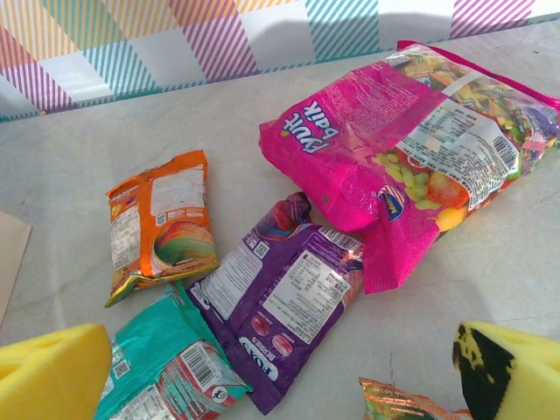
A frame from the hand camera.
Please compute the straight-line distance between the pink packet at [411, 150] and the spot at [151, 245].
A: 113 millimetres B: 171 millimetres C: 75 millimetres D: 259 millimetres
D
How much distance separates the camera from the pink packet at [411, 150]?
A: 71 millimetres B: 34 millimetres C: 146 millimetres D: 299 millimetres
D
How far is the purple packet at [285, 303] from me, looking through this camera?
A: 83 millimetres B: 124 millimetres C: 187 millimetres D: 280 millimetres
D
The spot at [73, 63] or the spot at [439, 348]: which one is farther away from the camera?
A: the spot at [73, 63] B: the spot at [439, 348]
A
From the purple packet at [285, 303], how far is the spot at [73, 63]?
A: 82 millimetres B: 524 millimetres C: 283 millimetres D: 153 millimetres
B
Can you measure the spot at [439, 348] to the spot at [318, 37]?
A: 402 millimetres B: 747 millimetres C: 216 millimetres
A
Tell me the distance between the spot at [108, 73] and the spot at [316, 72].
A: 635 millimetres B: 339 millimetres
B
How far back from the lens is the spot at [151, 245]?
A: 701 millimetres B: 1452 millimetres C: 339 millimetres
C
